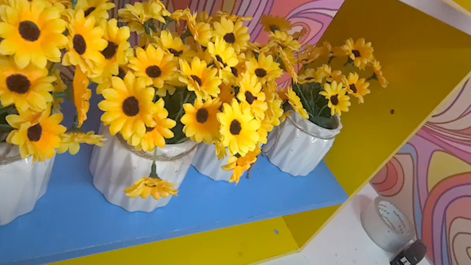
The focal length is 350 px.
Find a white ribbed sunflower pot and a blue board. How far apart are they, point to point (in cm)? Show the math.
White ribbed sunflower pot: pixel (117, 164), depth ≈ 29.2 cm
Blue board: pixel (73, 225), depth ≈ 28.9 cm
Difference in the image plane ≈ 5.9 cm
Depth difference = 29.2 - 28.9 = 0.3 cm
Straight-line distance = sqrt(difference in the image plane^2 + depth difference^2) = sqrt(5.9^2 + 0.3^2) = 5.9 cm
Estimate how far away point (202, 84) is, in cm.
25.7
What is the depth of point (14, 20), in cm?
18.0
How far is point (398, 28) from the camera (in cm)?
45.1
